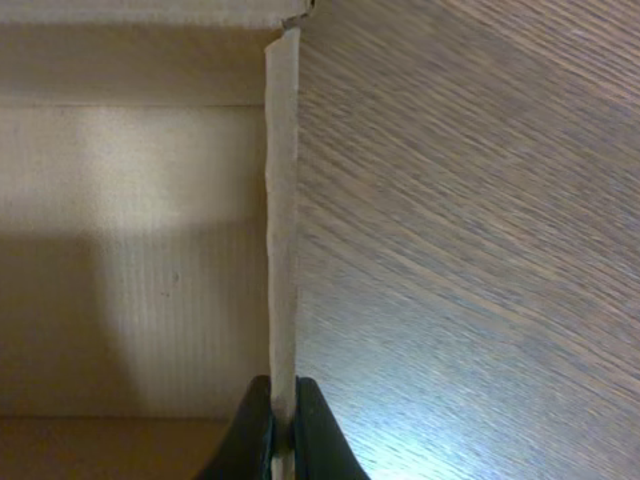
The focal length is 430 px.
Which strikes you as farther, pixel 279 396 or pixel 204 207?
pixel 204 207

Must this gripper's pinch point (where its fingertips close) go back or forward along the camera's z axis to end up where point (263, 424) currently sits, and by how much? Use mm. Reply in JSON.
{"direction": "back", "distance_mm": 24}

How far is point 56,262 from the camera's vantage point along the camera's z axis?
6.92 inches

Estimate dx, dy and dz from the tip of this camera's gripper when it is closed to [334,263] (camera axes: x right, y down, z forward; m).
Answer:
(0.013, -0.025, 0.083)

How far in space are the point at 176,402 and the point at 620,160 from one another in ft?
0.68

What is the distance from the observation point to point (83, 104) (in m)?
0.16

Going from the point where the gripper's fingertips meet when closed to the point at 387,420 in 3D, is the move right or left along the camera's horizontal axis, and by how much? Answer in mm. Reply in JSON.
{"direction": "right", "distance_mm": 37}

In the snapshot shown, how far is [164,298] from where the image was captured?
0.18m

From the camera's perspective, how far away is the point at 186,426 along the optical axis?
7.26 inches

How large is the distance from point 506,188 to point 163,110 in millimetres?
139

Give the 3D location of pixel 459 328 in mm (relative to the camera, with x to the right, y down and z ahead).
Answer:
(57, 37, 185)

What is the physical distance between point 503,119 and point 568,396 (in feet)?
0.40

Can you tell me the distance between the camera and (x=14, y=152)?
0.547ft

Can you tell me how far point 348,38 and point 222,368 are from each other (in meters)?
0.14

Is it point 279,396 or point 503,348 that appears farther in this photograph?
point 503,348

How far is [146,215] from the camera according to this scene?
17.4 centimetres

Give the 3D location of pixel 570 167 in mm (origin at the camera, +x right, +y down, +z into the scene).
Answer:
(98, -29, 177)

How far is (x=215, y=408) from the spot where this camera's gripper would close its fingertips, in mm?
108

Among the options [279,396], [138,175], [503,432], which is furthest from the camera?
[503,432]

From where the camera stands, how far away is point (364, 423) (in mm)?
189

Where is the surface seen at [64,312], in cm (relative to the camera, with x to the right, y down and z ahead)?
(-11.1, 3.2, 17.9)

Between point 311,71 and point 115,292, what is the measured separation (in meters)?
0.12

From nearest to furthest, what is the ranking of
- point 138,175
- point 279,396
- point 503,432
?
1. point 279,396
2. point 138,175
3. point 503,432

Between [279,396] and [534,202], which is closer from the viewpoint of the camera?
[279,396]

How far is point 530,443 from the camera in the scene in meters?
0.20

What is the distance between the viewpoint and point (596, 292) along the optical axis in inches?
7.32

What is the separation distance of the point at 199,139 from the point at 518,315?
0.15 meters
